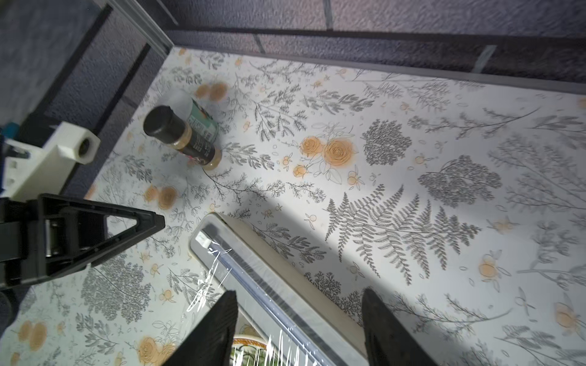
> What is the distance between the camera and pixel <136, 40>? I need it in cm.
48.4
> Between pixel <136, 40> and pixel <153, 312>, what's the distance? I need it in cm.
55.5
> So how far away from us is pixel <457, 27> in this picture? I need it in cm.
25.7
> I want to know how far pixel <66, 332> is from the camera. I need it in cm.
33.5
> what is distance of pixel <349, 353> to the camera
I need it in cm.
16.6
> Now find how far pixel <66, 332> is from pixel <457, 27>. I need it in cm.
71.4
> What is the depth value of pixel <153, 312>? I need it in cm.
29.9
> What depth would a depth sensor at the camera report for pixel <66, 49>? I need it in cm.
39.6
